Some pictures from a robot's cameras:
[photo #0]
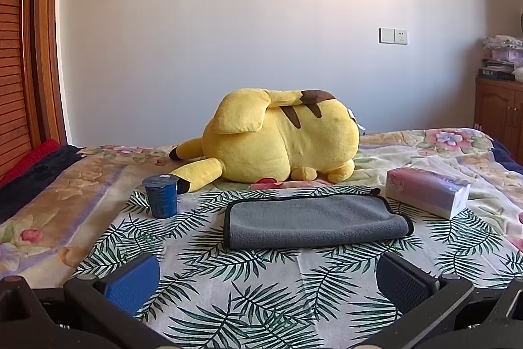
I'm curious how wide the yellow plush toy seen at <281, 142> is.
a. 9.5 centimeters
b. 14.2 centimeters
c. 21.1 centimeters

c

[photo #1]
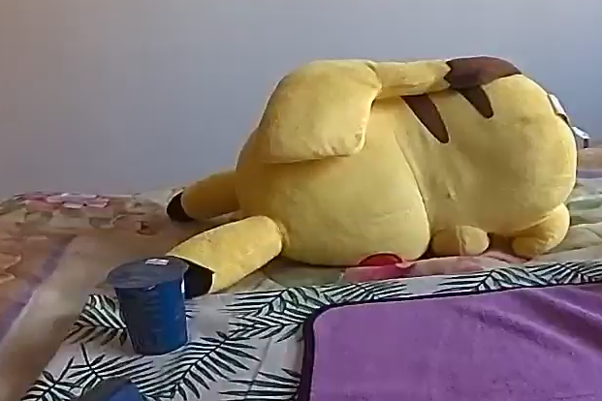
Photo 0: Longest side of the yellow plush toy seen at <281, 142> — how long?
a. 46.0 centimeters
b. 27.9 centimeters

a

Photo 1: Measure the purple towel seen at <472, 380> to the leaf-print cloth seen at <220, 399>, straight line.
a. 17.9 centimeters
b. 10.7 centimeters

a

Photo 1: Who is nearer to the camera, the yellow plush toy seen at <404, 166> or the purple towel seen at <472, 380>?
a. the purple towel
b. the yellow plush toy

a

